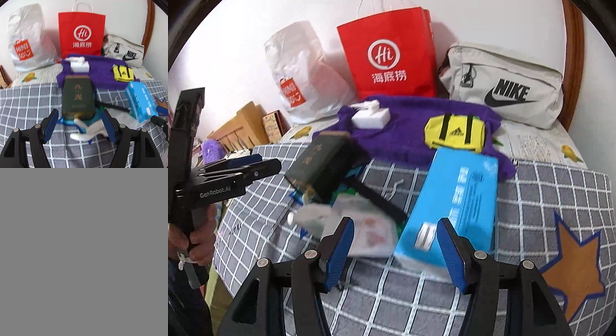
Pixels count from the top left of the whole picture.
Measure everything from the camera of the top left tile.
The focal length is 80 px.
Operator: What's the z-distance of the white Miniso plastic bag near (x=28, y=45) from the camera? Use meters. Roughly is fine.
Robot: approximately 0.23 meters
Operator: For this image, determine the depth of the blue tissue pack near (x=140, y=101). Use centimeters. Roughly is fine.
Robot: approximately 20 centimeters
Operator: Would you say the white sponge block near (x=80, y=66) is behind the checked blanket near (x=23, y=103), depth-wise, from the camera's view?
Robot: yep
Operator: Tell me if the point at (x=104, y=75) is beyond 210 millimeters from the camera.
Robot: yep
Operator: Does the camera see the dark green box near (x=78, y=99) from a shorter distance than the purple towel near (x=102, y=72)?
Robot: yep
